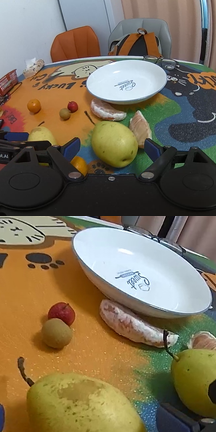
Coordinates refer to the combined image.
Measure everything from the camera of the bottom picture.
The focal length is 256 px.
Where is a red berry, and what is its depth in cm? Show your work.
Location: (61, 312)
Edge pixels: (49, 308), (75, 317)
Span in pixels = √((75 − 49)² + (317 − 308)²) = 28 px
Actual span ≈ 2.6 cm
Distance = focal length × actual span / span in pixels = 256 × 2.6 / 28 = 23.8 cm
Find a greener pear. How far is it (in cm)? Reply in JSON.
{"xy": [203, 381], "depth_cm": 19.5}
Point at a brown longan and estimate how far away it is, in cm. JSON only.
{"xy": [56, 333], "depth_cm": 22.3}
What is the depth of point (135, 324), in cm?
25.2
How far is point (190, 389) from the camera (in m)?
0.202
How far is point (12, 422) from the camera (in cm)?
17.7
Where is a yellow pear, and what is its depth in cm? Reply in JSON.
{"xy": [87, 421], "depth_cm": 13.3}
